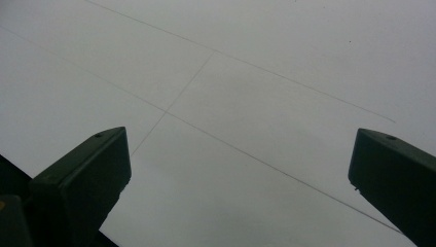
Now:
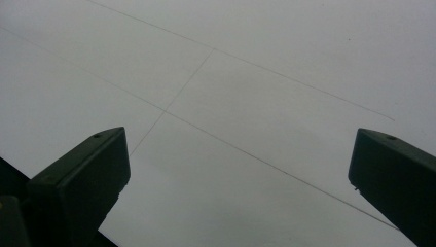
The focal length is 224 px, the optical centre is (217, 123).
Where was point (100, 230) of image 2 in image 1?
[101, 229]
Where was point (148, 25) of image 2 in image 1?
[150, 26]
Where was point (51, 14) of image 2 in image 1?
[54, 16]
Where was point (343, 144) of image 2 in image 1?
[344, 145]
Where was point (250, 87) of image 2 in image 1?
[251, 89]
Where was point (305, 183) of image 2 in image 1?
[306, 184]
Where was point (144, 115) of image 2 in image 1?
[145, 116]
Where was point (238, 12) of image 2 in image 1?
[239, 14]
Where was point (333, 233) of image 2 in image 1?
[333, 234]
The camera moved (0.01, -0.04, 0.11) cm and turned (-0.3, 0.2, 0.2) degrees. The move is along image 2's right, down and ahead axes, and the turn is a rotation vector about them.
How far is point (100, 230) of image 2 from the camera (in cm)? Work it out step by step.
Same point in image 1: (101, 229)
Lens distortion: small
Corrected for the turn = (101, 229) rotated by (0.3, -0.2, -0.2) degrees = (101, 228)
Disparity in y = 228 - 230 = -2 px, too small to triangulate
Estimated depth ~ 16.9 cm
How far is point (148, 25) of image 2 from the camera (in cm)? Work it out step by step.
Same point in image 1: (150, 26)
Lens distortion: small
Corrected for the turn = (150, 26) rotated by (0.3, -0.2, -0.2) degrees = (149, 25)
Disparity in x = 149 - 148 = 1 px, too small to triangulate
Estimated depth ~ 27.3 cm
